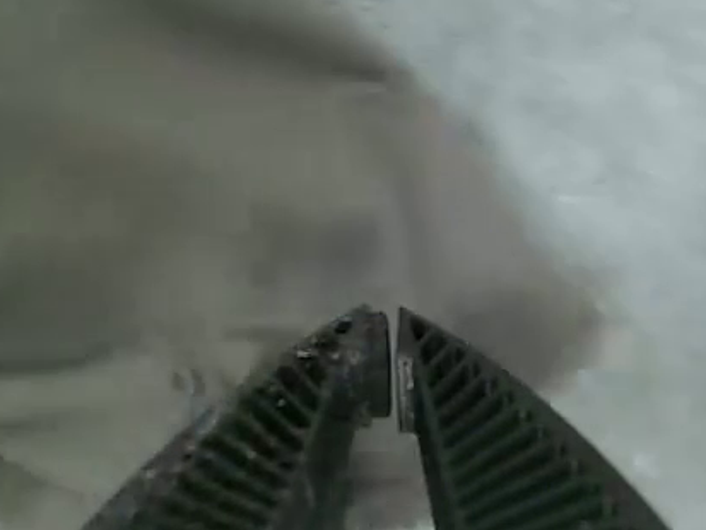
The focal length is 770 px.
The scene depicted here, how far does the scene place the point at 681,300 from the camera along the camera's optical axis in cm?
22.1

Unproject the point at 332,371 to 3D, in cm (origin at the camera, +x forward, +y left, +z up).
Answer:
(11.7, 0.3, -1.6)

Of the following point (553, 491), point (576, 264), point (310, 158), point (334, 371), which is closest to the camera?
point (553, 491)

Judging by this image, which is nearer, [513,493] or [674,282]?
[513,493]

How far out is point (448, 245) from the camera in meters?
0.204

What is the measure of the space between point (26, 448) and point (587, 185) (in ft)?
0.527

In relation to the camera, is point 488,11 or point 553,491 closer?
point 553,491

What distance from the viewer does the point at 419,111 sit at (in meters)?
0.198

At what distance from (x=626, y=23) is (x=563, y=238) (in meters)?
0.060

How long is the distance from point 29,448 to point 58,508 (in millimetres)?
18

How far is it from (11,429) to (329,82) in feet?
0.377

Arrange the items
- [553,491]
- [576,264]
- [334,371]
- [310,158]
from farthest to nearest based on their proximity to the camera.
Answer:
1. [576,264]
2. [310,158]
3. [334,371]
4. [553,491]

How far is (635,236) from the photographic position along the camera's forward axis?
0.216 metres

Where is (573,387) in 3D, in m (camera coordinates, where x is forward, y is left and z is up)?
(0.223, -0.064, -0.036)

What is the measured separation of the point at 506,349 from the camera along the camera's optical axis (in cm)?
21.6

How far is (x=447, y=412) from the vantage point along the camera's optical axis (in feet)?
0.362

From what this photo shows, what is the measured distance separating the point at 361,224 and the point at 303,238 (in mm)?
15

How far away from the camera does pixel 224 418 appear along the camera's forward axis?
4.22 inches

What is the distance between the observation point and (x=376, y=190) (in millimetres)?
196

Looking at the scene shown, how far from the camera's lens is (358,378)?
12.2 centimetres

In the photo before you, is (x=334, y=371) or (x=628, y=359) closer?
(x=334, y=371)

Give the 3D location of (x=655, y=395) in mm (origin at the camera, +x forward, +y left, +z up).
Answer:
(227, -90, -39)

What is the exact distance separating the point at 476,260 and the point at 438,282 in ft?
0.041
